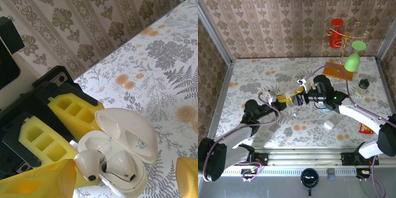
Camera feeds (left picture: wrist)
Prompt: distance from fingertips to the leaning earbud at pixel (89, 162)? In inches, please.
Response: 0.8

Prompt: how far to the seated earbud at pixel (122, 165) from the fingertips
In inches, please.
Response: 0.2

